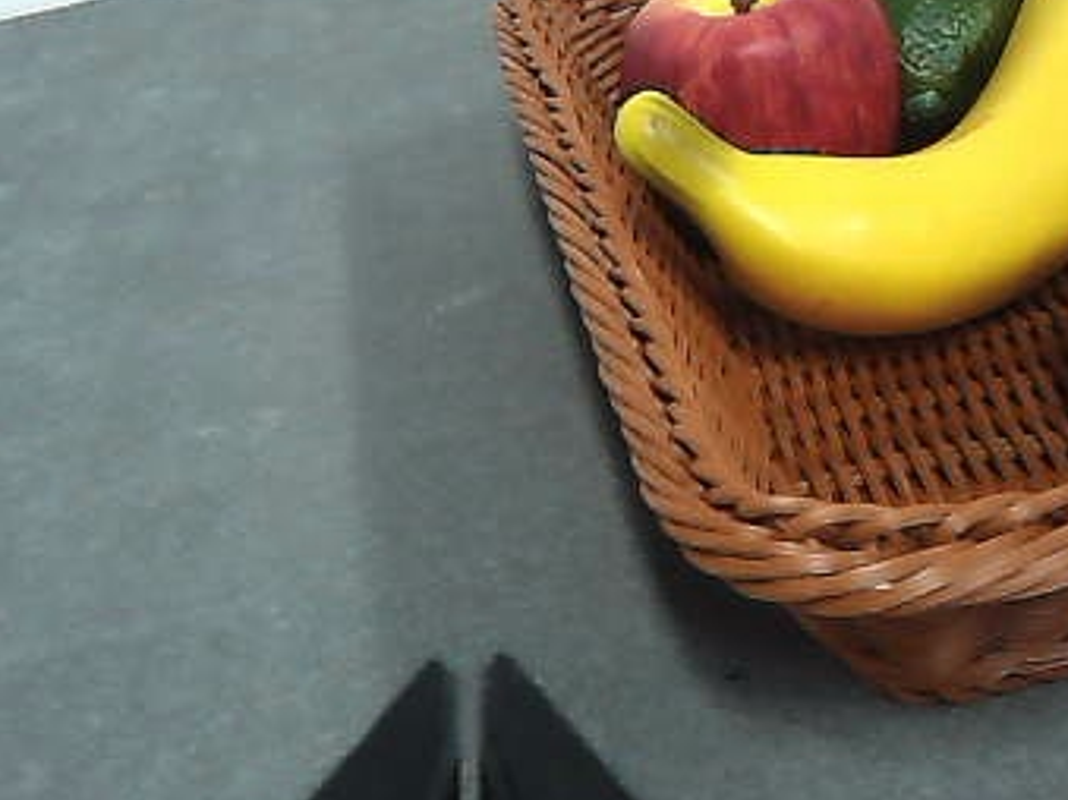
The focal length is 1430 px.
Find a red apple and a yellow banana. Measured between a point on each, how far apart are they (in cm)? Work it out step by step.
Red apple: pixel (767, 39), depth ≈ 33.5 cm
Yellow banana: pixel (912, 244), depth ≈ 30.6 cm
Gap across the image ≈ 5.6 cm
Depth gap = 33.5 - 30.6 = 2.9 cm
Straight-line distance = √(gap across the image² + depth gap²) = √(5.6² + 2.9²) = 6.3 cm
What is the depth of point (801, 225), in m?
0.30
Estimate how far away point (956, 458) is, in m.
0.30
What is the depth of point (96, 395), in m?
0.40
